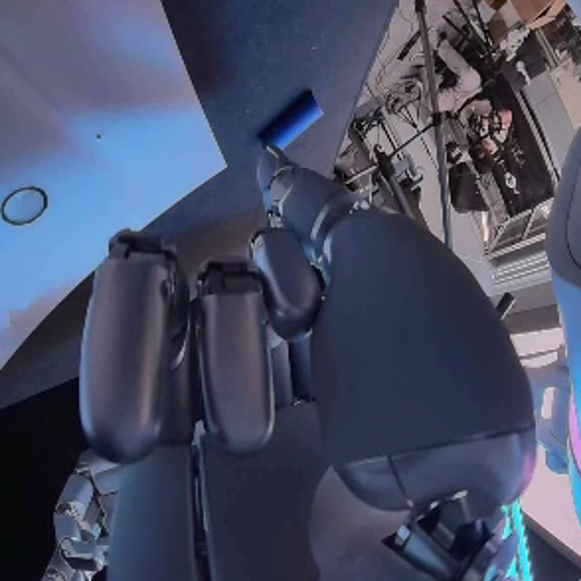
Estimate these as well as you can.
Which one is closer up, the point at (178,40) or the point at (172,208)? The point at (178,40)
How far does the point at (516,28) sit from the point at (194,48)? Roughly 91.3 in
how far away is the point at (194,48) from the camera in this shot Roughly 3.6 in
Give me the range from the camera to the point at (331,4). Roughly 4.1 in
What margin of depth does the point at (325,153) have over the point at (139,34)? Roughly 9.4 in
